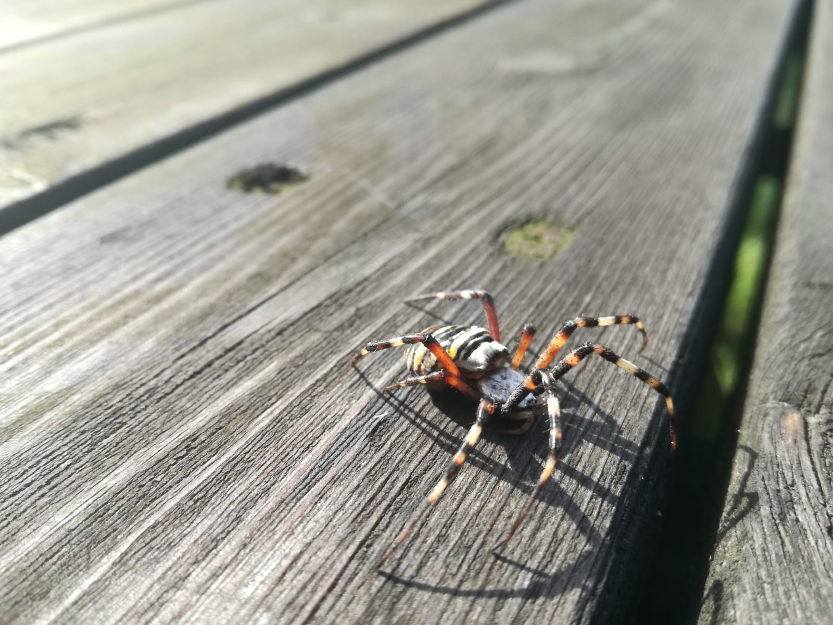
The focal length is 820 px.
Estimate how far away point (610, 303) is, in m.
0.096
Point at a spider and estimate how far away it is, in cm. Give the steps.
Position in the image: (501, 383)
Opposite edges: (353, 362), (658, 380)
Span in pixels = sqrt((658 - 353)^2 + (380 - 362)^2) = 306 px
True span ≈ 3.5 cm
Distance from the camera = focal length * true span / span in pixels = 820 * 3.5 / 306 = 9.4 cm
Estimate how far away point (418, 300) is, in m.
0.097
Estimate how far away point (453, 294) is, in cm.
9.8
